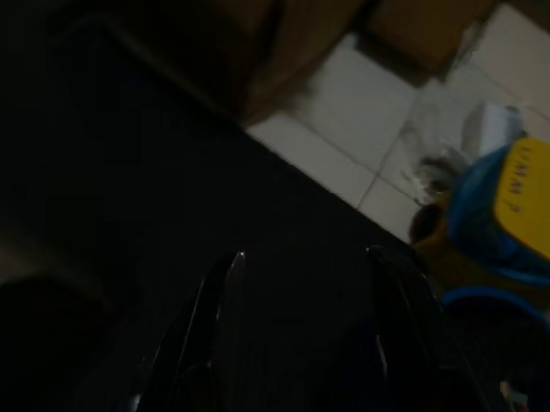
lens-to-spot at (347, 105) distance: 0.868 metres
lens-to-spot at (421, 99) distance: 0.918 metres
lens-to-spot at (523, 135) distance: 0.853 metres
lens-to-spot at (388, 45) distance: 0.916 metres
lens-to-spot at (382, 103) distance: 0.891 metres
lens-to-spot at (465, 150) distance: 0.844 metres
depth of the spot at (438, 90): 0.937 metres
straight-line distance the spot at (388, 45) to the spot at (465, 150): 0.329 metres
